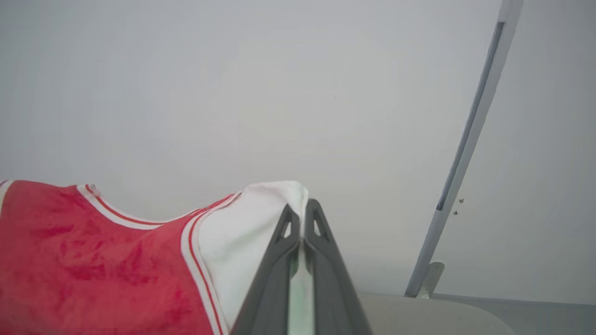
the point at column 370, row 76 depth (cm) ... 36.5
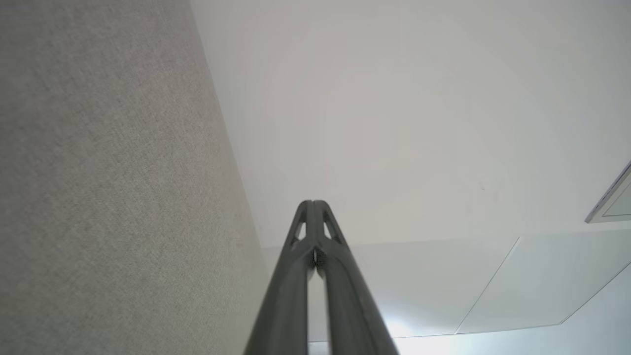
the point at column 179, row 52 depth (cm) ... 26.1
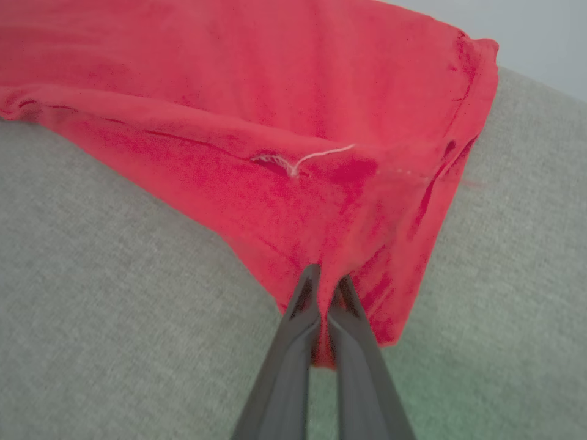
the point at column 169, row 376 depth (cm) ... 12.8
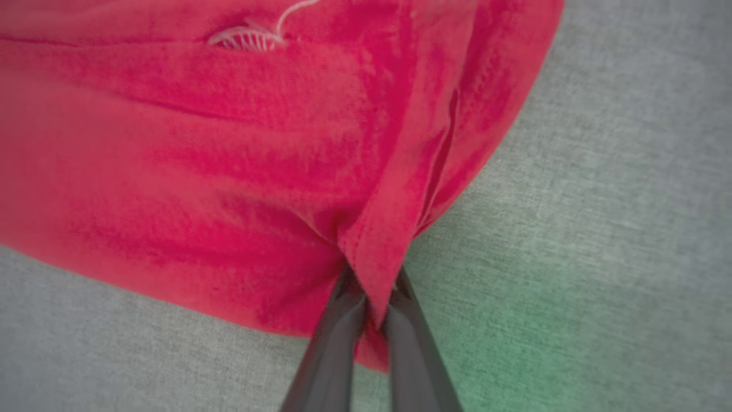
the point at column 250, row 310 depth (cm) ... 10.0
